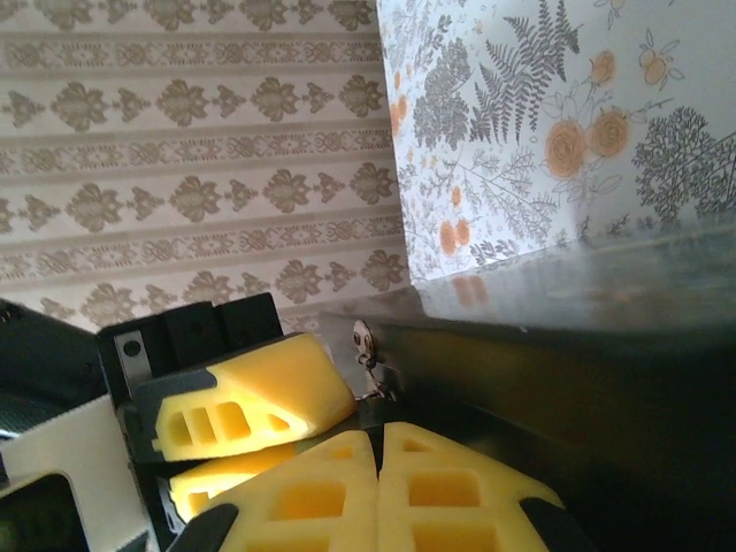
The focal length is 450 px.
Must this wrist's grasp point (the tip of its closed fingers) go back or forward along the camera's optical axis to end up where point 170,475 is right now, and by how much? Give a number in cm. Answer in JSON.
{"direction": "forward", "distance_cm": 5.6}

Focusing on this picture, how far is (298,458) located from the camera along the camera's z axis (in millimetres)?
77

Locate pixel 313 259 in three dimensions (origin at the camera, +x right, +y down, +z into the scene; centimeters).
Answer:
(-9.1, -2.6, 70.7)

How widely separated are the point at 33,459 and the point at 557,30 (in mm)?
364

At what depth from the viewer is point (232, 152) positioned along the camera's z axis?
2.216 feet

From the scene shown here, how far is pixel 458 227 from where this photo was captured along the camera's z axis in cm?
49.2

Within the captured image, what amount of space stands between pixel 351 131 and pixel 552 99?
0.45 meters

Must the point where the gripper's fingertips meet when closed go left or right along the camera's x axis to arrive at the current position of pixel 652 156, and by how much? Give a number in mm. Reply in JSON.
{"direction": "right", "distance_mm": 156}

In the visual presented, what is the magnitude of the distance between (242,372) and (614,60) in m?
0.28

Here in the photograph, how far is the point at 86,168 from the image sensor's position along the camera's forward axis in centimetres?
62.4

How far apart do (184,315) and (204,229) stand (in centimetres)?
52.5

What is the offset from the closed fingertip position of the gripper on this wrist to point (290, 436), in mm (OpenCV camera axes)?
(-22, 6, 22)

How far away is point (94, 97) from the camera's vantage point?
24.64 inches

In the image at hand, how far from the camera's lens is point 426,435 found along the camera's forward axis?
84 mm

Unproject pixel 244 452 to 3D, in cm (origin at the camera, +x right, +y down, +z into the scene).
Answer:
(-3.5, 4.9, 12.5)

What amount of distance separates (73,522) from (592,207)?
312mm

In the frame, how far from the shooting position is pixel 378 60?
0.73m

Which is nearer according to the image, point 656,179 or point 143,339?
point 143,339

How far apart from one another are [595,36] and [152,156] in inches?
23.16

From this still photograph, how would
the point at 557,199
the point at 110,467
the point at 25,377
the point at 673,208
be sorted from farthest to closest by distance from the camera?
the point at 557,199 → the point at 673,208 → the point at 25,377 → the point at 110,467

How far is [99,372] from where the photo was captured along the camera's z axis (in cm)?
21.1

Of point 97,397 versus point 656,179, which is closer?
point 97,397

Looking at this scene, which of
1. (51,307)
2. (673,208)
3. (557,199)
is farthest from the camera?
(51,307)

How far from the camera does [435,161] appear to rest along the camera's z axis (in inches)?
20.69

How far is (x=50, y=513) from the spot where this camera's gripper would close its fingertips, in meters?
0.11

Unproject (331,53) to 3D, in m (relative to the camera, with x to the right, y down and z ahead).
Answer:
(-0.063, -0.356, 0.715)

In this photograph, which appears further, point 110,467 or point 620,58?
point 620,58
